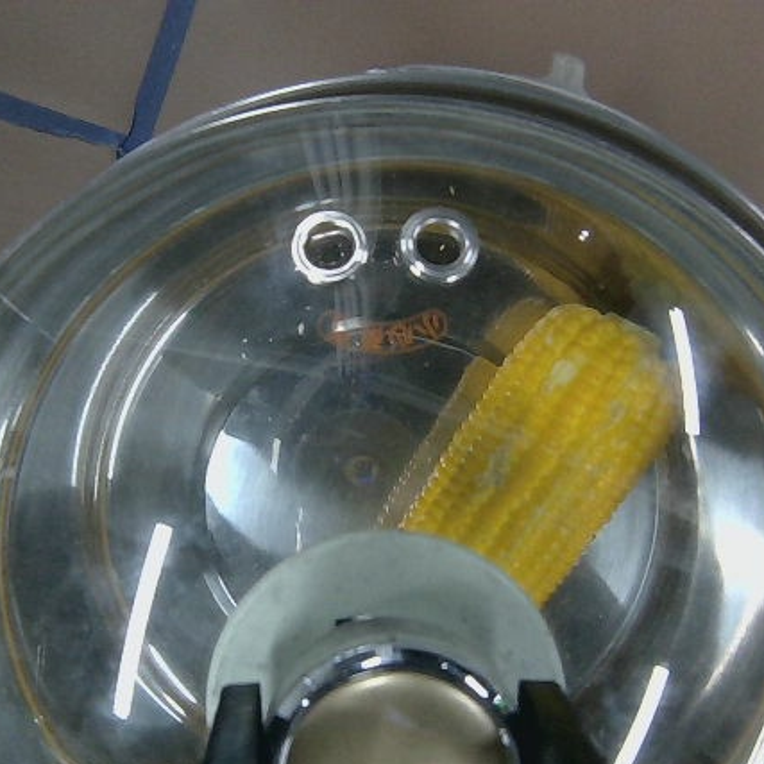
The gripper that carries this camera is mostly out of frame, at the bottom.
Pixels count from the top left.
Lining up with the corn — what's the left/right and up/down move for the gripper? A rough figure will do. -> right: 5cm; up: 5cm
how far do the fingers have to go forward to get to the corn
A rough figure will do. -> 8cm
